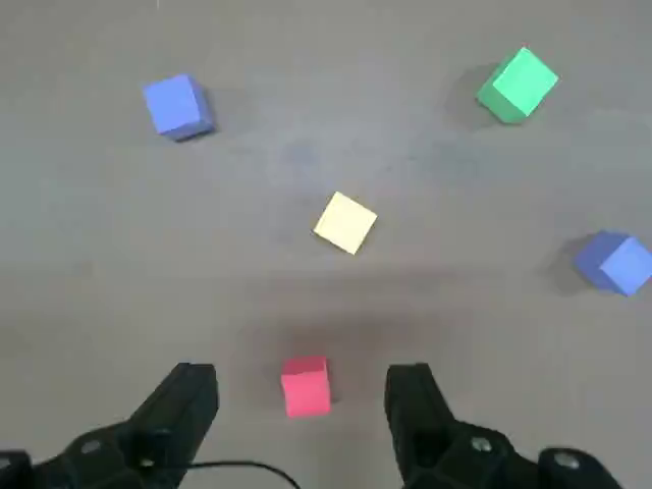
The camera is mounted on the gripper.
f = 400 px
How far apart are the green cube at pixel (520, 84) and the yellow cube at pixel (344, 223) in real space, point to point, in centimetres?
28.4 centimetres
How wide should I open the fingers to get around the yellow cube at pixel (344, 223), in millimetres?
61 millimetres
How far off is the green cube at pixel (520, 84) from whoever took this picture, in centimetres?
49.6 centimetres
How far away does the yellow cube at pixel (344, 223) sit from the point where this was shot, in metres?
0.503 metres
